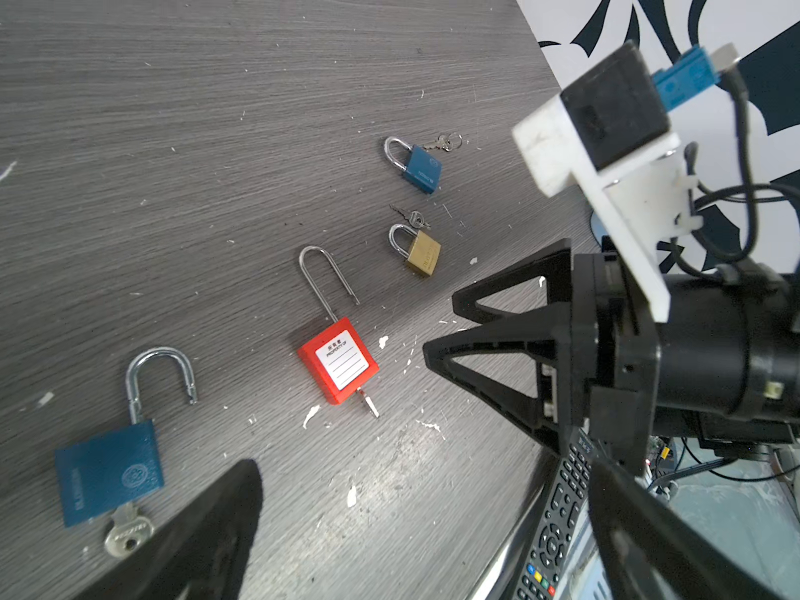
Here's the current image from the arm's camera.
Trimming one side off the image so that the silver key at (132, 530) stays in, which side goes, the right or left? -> Right
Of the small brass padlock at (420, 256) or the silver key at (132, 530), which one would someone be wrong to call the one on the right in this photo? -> The silver key
